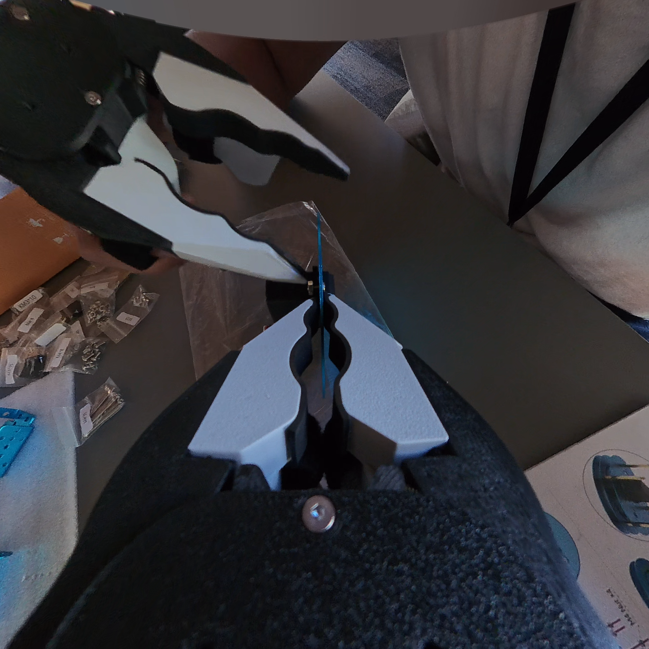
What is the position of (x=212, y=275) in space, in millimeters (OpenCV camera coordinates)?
(-122, -53, 295)

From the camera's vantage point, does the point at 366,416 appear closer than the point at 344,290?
Yes

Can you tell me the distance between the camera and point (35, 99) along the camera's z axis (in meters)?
0.111

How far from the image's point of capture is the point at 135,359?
0.268m

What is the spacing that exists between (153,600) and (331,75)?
2488 mm

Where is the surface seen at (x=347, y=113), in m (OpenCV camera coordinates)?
(0.032, -0.289, 0.374)

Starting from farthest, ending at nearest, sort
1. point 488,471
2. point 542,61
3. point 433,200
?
point 433,200 → point 542,61 → point 488,471

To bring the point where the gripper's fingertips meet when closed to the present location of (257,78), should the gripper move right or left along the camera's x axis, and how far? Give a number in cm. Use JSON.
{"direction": "left", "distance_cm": 8.1}

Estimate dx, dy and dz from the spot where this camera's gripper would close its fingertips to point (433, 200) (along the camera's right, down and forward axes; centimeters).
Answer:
(11.4, -11.5, 13.1)

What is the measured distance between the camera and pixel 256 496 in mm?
52

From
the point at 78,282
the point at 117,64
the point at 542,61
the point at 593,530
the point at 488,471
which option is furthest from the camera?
the point at 78,282

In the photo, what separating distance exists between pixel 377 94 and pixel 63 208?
205.9 cm

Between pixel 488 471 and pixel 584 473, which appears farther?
pixel 584 473

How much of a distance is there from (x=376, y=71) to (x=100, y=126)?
7.428 ft

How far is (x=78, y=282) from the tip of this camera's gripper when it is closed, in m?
0.330

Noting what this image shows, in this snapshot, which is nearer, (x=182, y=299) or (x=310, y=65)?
(x=182, y=299)

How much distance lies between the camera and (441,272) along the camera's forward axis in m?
0.247

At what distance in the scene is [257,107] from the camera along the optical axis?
0.443 feet

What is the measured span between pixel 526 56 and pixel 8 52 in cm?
30.2

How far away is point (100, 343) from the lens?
0.283m

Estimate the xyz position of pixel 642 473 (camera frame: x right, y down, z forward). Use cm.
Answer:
(19.2, 9.0, 16.4)

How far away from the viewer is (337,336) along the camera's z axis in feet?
0.344

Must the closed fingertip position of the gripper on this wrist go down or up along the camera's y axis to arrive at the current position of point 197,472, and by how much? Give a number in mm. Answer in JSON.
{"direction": "down", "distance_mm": 47}

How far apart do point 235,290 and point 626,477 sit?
0.324 m

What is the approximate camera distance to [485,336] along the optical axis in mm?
216

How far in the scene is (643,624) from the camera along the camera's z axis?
140mm

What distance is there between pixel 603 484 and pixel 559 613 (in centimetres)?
19.4
